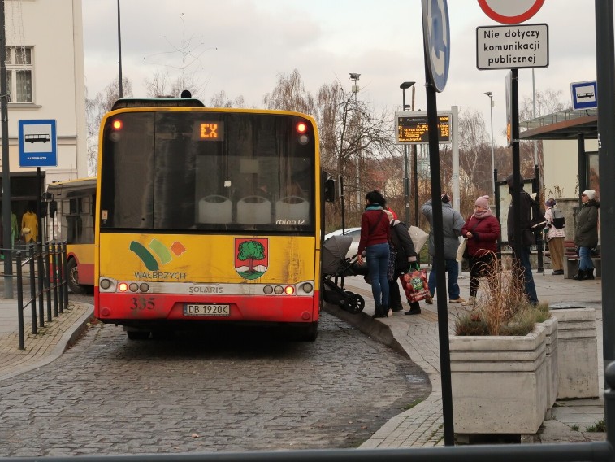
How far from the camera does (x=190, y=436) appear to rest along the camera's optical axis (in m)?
7.46

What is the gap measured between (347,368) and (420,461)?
874cm

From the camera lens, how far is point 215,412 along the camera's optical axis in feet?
27.8

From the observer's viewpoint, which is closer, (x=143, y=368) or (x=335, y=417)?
(x=335, y=417)

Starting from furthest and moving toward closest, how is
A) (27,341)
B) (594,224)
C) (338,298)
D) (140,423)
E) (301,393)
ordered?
(594,224)
(338,298)
(27,341)
(301,393)
(140,423)

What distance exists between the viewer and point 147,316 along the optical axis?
11994mm

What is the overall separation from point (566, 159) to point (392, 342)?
46.7 m

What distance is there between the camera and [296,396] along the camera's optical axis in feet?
30.9

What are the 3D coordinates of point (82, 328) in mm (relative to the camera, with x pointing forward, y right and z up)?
(15302, -3218, -1388)

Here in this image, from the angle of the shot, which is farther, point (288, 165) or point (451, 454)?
point (288, 165)

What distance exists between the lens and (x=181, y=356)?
492 inches

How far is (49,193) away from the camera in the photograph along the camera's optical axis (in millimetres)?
23122

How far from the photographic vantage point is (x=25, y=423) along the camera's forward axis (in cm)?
804

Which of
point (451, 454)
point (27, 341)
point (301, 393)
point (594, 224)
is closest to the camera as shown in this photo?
point (451, 454)

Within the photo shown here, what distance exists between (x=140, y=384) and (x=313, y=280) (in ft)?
8.71

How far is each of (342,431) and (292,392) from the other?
205 cm

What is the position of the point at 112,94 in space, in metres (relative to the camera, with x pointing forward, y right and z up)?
(65.96, -12.02, 8.39)

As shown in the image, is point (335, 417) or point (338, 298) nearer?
point (335, 417)

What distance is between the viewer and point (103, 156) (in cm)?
1216

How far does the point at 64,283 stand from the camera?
17471 mm

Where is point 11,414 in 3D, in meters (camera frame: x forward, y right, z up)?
(8.45, -2.33, -1.45)

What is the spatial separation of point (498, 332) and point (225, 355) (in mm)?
6108

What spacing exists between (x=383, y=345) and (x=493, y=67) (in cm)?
705
